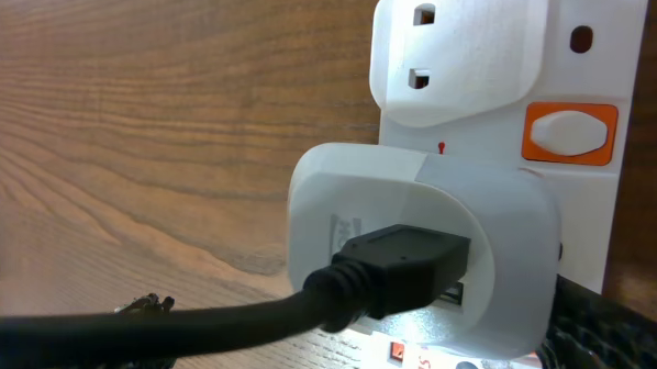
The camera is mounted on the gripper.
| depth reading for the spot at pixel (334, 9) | 0.153 metres. |
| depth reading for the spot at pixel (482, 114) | 0.099 metres. |
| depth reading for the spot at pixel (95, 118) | 0.257 metres. |
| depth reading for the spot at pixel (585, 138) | 0.091 metres. |
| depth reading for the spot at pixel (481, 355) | 0.078 metres. |
